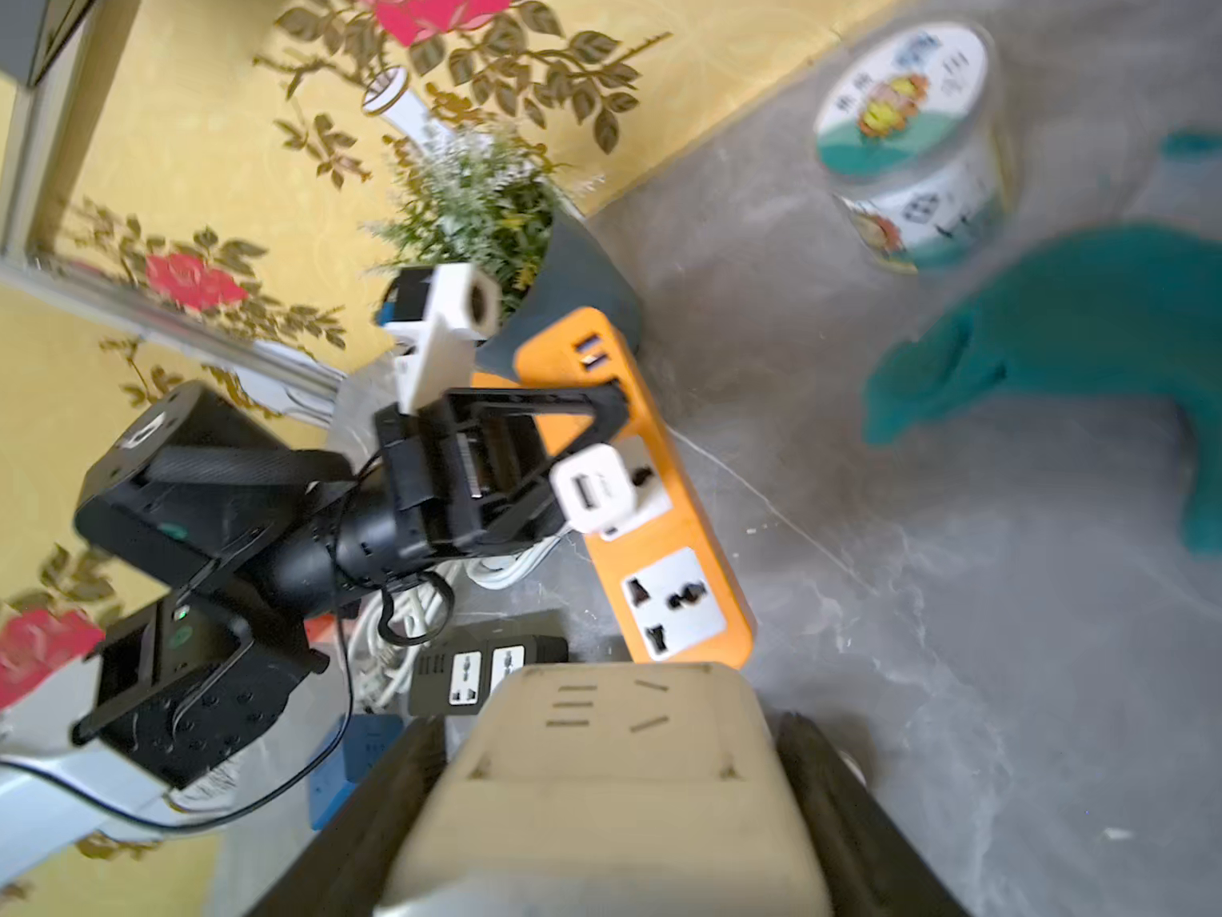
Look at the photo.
Prompt: How wide does the white plug near (595, 490) measure?
Options: 1.1 in | 0.5 in
Response: 1.1 in

Prompt: Please give distance of the white plug near (595, 490) from the white cube socket near (615, 786).
Options: 4.7 in | 9.3 in | 13.1 in | 6.7 in
Response: 4.7 in

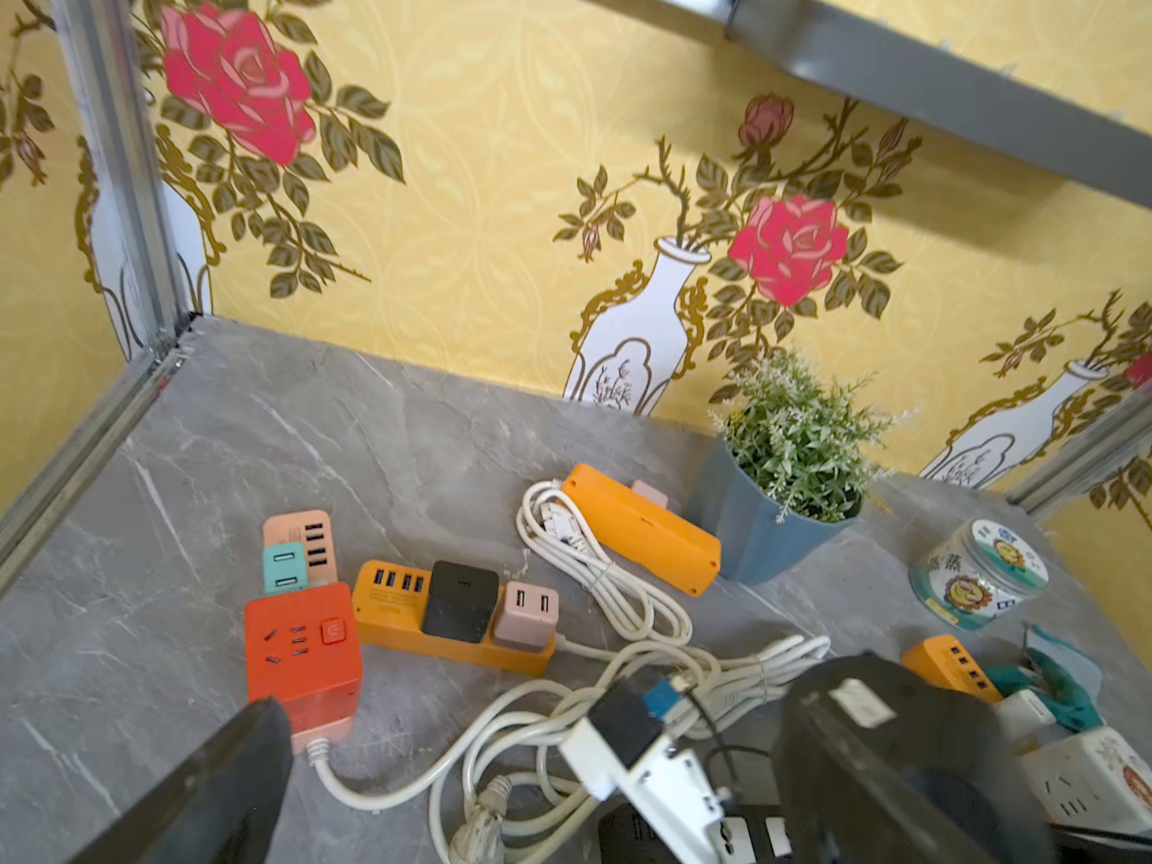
Prompt: Please give distance of the orange strip near (392, 616) from the red cube socket near (300, 658).
Options: 8.4 in | 3.9 in | 1.8 in
Response: 3.9 in

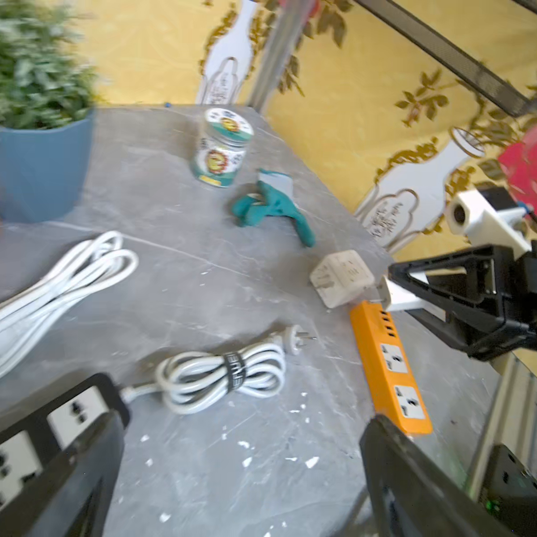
Prompt: Please give distance of the orange power strip near (396, 368) from the table near (215, 260).
Options: 4.7 in | 10.3 in
Response: 10.3 in

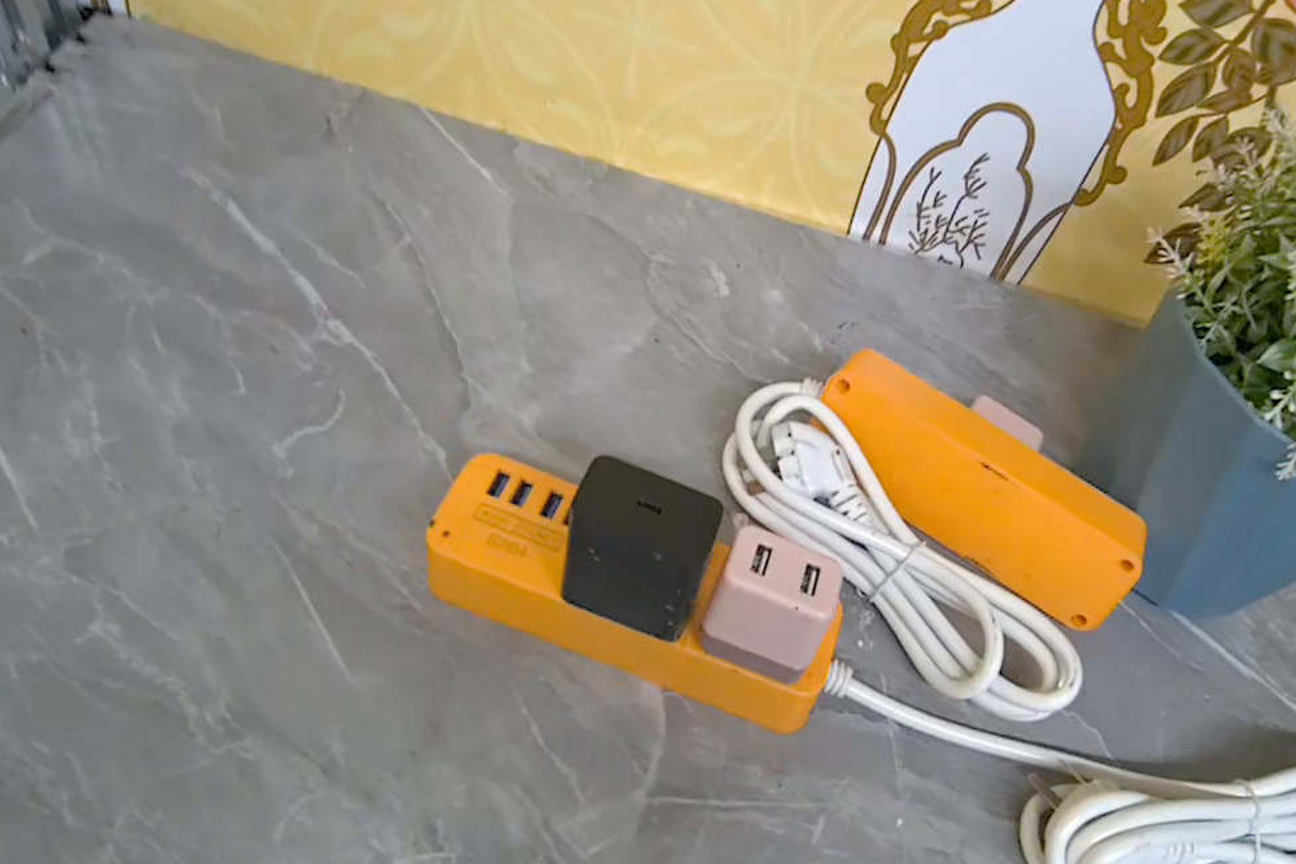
Prompt: Please give distance of the orange strip near (490, 563) from the boxy black plug near (643, 543).
Options: 2.9 in | 4.5 in | 6.9 in | 10.6 in
Response: 2.9 in

